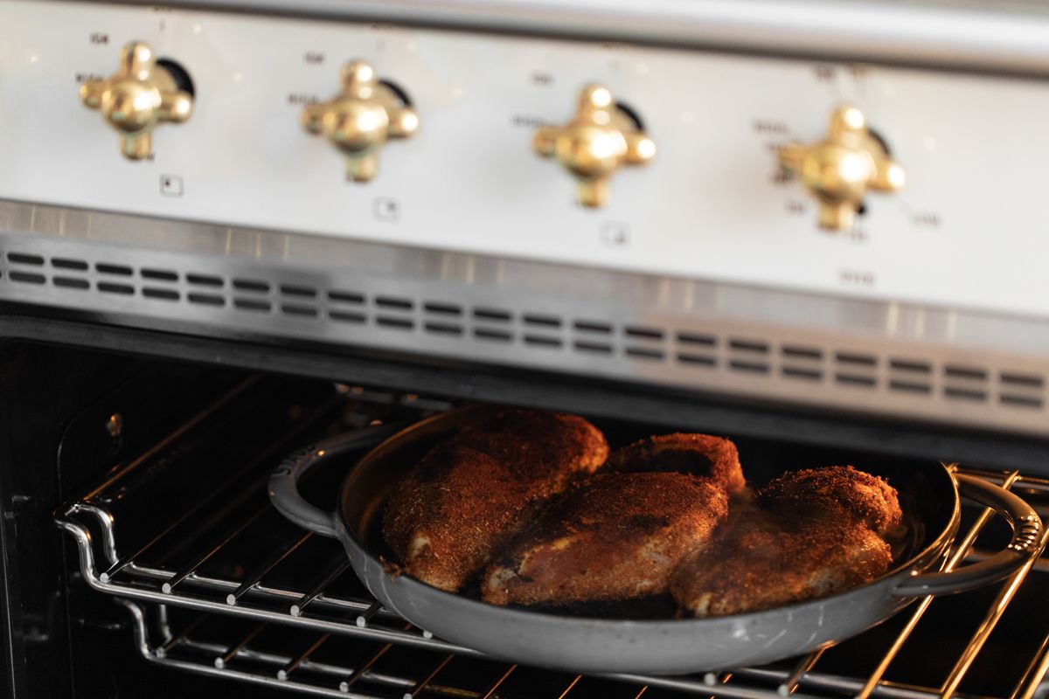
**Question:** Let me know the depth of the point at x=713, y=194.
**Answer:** 80.6 cm

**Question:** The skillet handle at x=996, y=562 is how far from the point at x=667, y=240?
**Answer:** 25.7 cm

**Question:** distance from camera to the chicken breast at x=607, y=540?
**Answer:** 98.1 cm

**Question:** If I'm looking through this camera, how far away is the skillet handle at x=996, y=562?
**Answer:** 92.2 cm

